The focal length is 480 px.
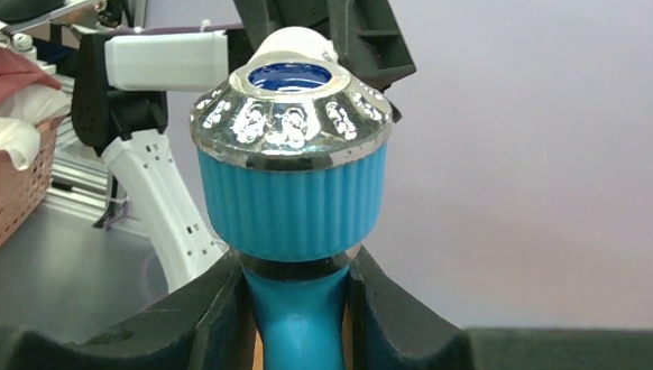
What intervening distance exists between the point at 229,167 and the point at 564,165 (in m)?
0.78

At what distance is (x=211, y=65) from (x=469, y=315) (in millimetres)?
677

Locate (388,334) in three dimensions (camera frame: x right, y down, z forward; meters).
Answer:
(0.010, 0.023, 0.075)

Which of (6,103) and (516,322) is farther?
(516,322)

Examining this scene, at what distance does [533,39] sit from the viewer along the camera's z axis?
0.69m

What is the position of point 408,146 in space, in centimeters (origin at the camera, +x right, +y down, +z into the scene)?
(13.1, -6.1, 77.0)

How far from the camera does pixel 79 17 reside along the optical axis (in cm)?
64.4

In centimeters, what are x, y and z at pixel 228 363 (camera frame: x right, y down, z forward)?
(-1.8, 3.3, 8.9)

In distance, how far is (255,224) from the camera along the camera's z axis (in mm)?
87

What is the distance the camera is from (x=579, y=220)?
79.4 cm

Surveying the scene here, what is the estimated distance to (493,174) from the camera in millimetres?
776

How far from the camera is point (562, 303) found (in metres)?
0.86

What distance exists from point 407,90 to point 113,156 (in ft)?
1.41

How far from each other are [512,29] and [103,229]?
0.71m

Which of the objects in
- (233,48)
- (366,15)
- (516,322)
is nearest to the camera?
(366,15)

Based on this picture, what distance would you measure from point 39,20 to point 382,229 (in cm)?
58.0

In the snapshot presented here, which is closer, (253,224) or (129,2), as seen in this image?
(253,224)

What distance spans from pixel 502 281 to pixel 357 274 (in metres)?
0.81

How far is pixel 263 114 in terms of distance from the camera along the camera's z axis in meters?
0.08

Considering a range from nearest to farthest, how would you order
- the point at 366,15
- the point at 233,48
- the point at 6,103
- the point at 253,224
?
the point at 253,224 < the point at 366,15 < the point at 233,48 < the point at 6,103

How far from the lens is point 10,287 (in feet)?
2.08

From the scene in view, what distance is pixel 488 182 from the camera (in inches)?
30.81

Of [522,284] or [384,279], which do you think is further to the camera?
[522,284]
